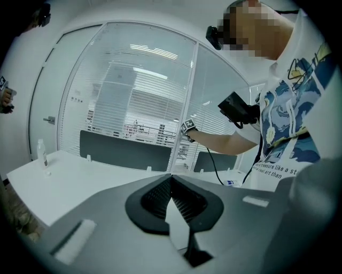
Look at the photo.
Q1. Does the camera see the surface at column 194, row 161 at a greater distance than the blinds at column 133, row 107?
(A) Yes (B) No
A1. A

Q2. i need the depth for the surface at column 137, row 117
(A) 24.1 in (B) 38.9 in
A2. A

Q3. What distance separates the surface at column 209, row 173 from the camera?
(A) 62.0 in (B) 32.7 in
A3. B

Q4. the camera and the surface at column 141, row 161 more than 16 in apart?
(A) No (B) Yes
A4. B

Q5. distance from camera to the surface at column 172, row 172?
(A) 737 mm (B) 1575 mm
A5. A

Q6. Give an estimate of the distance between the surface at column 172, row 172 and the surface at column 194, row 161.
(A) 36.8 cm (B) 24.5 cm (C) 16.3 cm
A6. B

